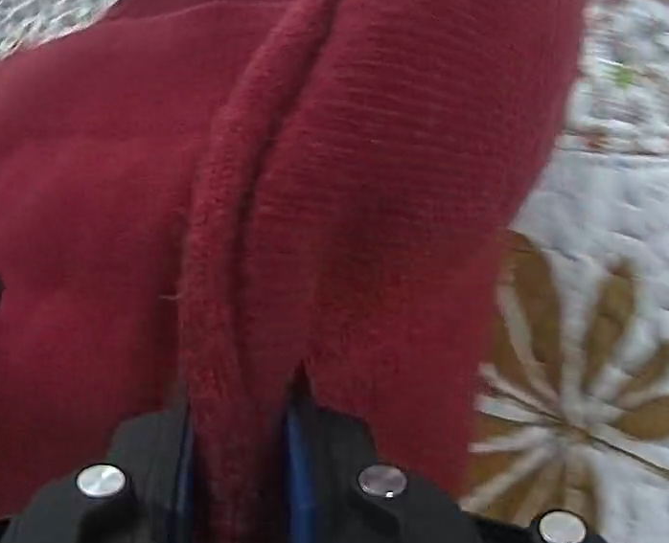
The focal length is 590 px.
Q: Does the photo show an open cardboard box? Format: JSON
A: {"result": false}
Q: Of point <227, 353> and point <21, 224>, which one is farther from the camera? Format: JSON
A: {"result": "point <21, 224>"}
